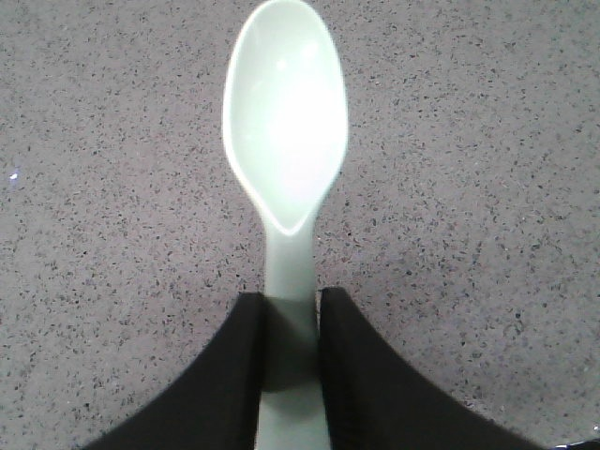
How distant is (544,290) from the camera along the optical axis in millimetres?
258

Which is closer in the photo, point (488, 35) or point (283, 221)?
point (283, 221)

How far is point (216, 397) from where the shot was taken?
0.238ft

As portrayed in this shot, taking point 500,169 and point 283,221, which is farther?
point 500,169

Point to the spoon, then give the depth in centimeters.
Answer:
[286,122], 12.3 centimeters

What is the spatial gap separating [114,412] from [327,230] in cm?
15.7

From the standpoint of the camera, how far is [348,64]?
32.7 cm

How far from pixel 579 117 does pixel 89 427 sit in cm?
34.2

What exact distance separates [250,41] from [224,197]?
0.611ft

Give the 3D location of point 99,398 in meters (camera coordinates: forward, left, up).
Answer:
(0.261, 0.105, -0.107)

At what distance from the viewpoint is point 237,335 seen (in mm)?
93

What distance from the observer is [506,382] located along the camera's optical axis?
0.800 feet

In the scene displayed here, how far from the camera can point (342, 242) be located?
0.917 feet

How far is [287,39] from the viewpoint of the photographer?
11.9 cm

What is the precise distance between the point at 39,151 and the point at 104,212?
7.2 cm

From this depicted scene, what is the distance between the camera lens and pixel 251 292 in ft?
0.898

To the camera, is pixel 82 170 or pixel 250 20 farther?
pixel 82 170

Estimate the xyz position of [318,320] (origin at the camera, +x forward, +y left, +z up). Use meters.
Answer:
(0.111, -0.007, -0.027)
